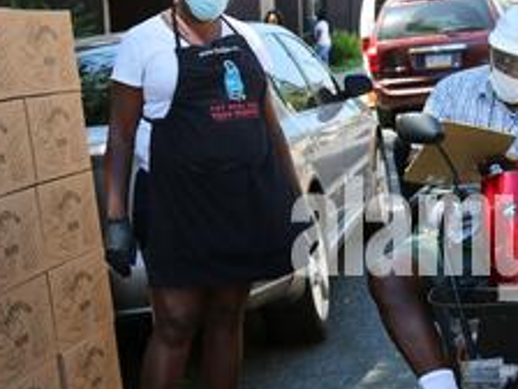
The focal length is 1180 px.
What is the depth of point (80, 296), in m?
4.46
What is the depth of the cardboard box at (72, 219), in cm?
441.8
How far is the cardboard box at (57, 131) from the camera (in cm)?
439.5
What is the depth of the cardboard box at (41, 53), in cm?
432.0
